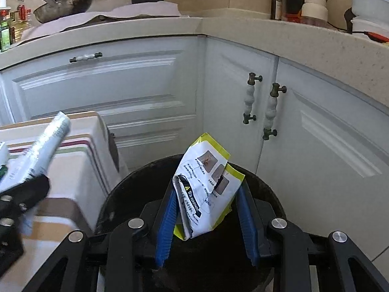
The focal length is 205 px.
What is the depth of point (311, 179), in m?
0.315
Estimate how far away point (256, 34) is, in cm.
35.6
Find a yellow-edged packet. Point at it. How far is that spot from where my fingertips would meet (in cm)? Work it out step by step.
Where the fingertips would meet: at (210, 190), depth ≈ 12.9 cm
Yellow-edged packet: at (204, 192), depth ≈ 10.9 cm
Ahead = object depth − fingertip depth = 10.9 − 12.9 = -2.0 cm
Right of the fingertips ≈ -0.3 cm
Down from the fingertips ≈ -0.4 cm
Total distance = √(ahead² + right² + down²) = √((-2.0)² + (-0.3)² + (-0.4)²) = 2.1 cm
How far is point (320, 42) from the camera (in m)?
0.219
